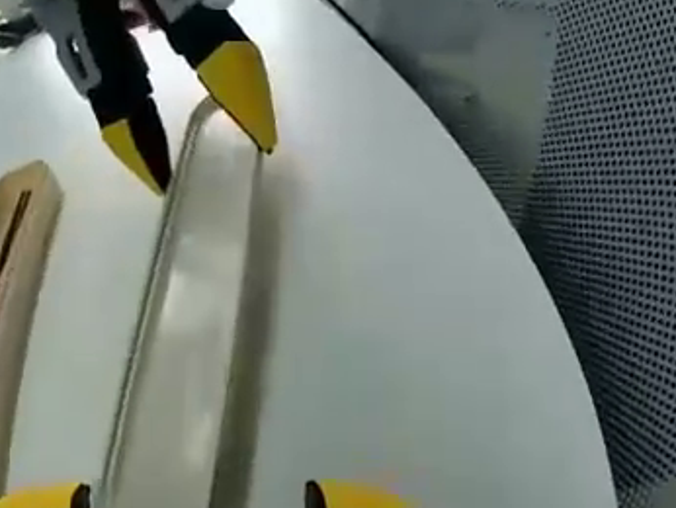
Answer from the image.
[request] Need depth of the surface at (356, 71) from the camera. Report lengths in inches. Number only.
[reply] 11.0
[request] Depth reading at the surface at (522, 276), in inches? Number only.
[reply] 6.6
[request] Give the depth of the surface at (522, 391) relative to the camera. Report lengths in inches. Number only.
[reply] 5.4
